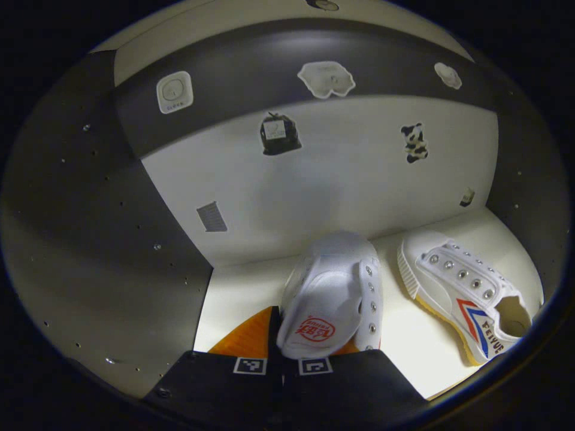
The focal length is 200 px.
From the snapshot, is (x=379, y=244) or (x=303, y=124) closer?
(x=303, y=124)

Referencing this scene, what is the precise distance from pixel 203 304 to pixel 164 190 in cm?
17.7

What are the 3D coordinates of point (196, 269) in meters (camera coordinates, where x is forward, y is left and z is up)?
(0.220, 0.119, -0.080)

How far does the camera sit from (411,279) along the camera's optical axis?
164 mm

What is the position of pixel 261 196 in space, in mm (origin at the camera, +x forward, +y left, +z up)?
(194, 27, 23)

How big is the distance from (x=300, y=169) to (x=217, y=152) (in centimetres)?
8.1

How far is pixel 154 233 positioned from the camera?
0.532 feet

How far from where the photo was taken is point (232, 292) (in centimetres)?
23.3

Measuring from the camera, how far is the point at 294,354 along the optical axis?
0.07m

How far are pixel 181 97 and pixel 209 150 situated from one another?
0.07 metres

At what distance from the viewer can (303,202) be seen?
200 millimetres

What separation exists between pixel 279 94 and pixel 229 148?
71 mm

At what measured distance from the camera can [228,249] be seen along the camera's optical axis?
243 mm

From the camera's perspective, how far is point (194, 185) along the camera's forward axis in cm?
18.2

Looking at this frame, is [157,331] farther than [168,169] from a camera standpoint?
No

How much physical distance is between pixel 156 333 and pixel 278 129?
24.2 cm

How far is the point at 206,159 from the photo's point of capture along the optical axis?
165mm

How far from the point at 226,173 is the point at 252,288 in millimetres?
167

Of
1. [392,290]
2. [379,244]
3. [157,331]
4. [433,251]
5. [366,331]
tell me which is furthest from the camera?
[379,244]

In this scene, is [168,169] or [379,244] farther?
[379,244]

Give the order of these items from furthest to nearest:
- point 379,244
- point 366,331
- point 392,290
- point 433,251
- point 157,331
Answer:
point 379,244 → point 392,290 → point 433,251 → point 157,331 → point 366,331

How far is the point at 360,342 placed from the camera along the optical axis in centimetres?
8.4

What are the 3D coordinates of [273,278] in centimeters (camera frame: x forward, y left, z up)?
(24.0, 1.8, -9.5)
